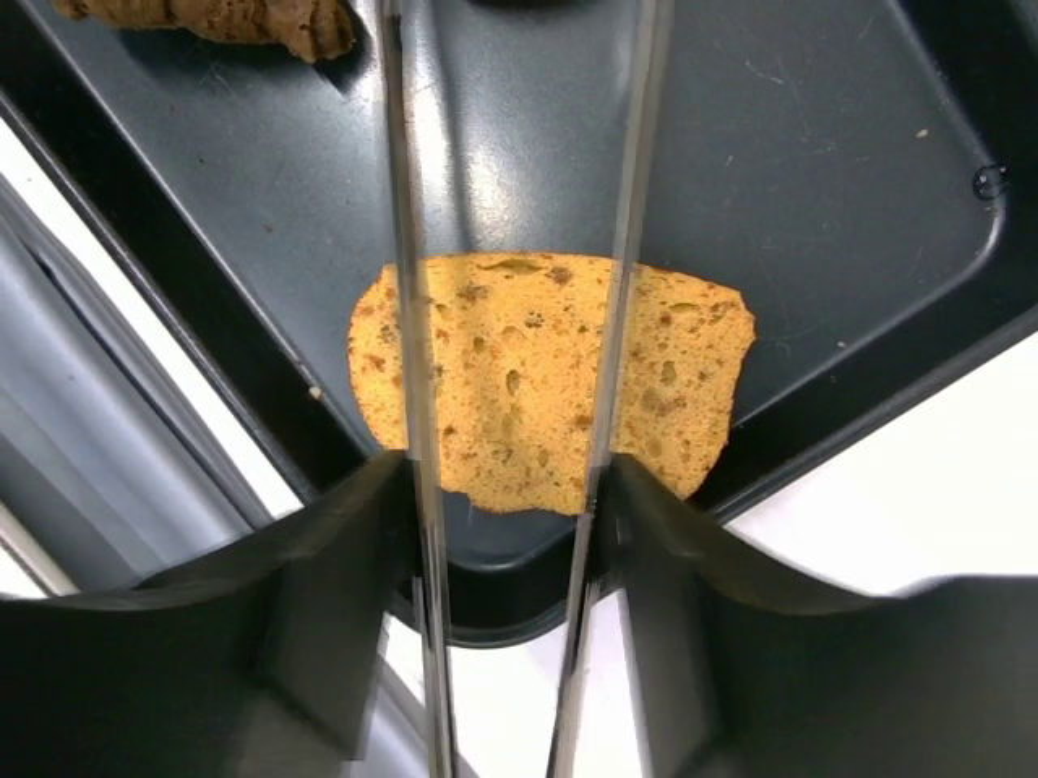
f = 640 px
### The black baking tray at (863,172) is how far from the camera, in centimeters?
18.9

